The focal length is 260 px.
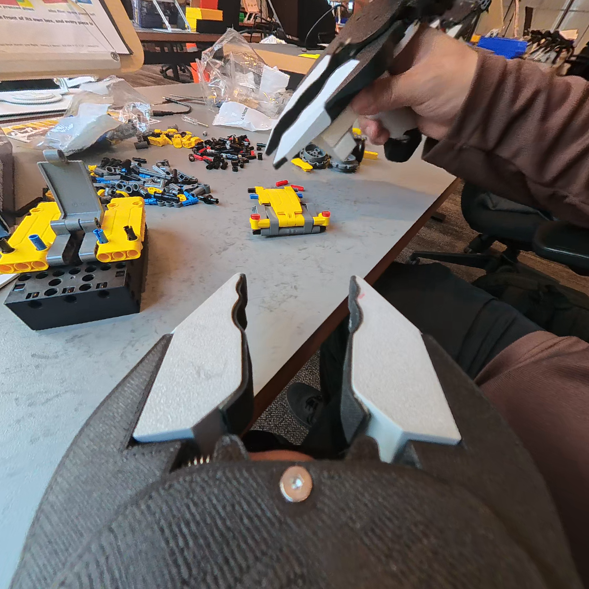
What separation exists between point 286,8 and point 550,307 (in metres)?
1.11

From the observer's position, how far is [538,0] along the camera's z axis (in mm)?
4629

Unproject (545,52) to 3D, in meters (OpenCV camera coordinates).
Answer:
(1.976, -1.900, 2.065)

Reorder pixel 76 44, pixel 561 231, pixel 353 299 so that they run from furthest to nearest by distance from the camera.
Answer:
pixel 76 44 > pixel 561 231 > pixel 353 299

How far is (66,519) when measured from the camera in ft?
0.16

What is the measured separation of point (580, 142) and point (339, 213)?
20.5 centimetres

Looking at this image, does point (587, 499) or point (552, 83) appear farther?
point (552, 83)

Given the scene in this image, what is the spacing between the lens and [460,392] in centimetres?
7.0

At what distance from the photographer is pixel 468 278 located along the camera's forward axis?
4.179 feet

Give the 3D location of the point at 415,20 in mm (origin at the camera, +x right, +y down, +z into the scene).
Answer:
(91, -205, 200)

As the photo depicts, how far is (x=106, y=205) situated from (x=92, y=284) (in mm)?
82

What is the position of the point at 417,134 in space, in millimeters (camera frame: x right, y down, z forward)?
(131, -168, 277)

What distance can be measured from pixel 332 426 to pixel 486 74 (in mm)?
327

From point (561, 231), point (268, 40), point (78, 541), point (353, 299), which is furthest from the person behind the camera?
point (268, 40)

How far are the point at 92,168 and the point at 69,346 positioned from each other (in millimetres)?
252

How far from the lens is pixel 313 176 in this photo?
346 millimetres

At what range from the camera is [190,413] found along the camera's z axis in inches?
2.60

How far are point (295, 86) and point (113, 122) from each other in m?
0.58

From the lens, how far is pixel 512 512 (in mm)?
47

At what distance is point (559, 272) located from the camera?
4.353 ft

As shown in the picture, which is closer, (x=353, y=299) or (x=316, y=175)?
(x=353, y=299)

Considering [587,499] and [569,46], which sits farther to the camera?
[569,46]

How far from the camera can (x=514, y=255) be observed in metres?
1.00
